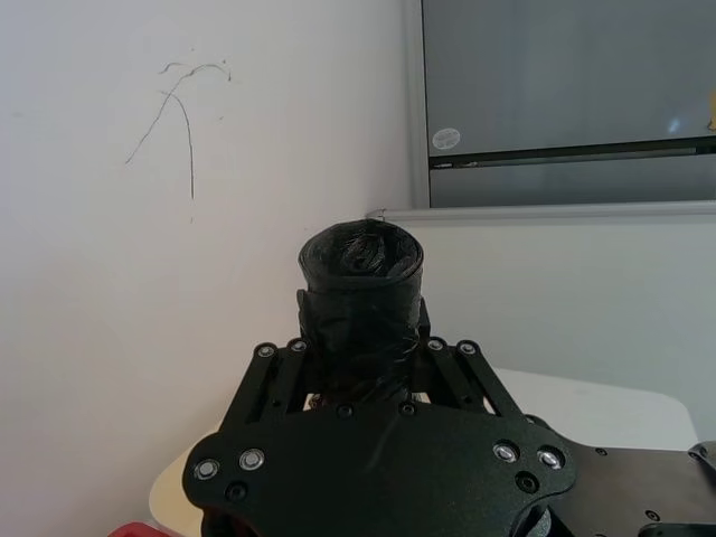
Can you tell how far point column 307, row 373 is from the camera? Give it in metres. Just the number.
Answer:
0.157
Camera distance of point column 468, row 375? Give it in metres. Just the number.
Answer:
0.153
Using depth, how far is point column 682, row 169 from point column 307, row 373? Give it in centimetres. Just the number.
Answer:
105.0
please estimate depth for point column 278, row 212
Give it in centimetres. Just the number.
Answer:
61.7
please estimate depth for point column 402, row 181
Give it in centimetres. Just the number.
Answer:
104.9
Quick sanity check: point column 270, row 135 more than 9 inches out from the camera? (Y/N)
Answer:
Y
